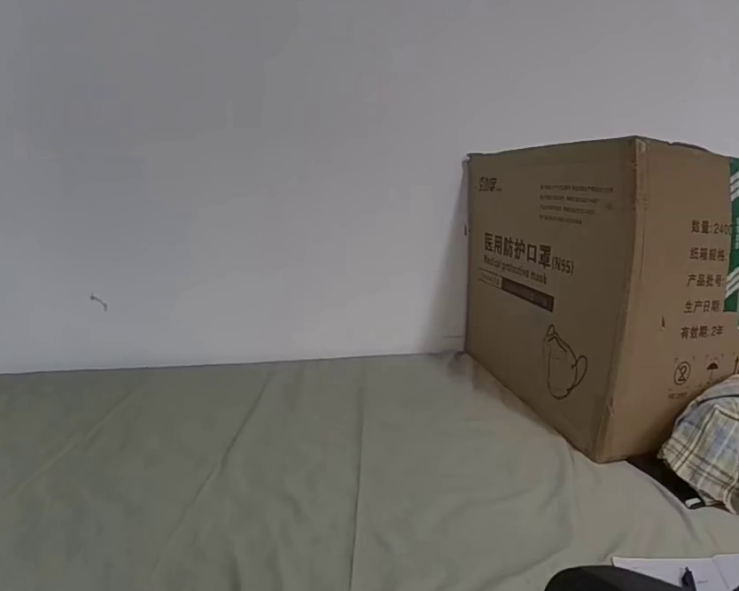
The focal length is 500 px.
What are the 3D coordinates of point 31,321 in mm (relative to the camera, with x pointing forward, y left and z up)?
(1058, 836, -56)

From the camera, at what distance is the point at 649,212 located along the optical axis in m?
0.669

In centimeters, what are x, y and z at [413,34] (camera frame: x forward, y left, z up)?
(113.0, -12.9, 62.7)

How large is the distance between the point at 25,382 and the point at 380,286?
897mm

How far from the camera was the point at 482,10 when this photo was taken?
45.09 inches

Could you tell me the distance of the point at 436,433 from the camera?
0.839 metres

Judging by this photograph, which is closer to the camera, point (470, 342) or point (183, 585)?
point (183, 585)

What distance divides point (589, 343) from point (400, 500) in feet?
1.319

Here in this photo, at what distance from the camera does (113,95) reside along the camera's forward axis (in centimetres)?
101.0

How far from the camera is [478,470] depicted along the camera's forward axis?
0.719 meters

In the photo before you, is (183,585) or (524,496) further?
(524,496)

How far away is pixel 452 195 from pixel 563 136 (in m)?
0.357

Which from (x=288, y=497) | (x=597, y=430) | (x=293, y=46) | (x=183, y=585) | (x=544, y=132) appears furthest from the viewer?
(x=544, y=132)

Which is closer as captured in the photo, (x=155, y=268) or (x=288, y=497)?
(x=288, y=497)

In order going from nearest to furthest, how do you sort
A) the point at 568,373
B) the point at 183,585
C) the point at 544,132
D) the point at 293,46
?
the point at 183,585 → the point at 568,373 → the point at 293,46 → the point at 544,132

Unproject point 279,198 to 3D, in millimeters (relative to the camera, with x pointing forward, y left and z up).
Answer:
(1149, 204, 227)

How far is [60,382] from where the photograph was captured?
39.04 inches

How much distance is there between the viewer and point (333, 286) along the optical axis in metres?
1.217

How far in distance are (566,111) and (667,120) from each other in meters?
0.365

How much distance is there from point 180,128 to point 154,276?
0.357 meters

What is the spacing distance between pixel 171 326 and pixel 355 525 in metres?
0.761

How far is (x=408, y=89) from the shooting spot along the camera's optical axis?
3.802ft

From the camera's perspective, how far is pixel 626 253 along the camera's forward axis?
2.281ft
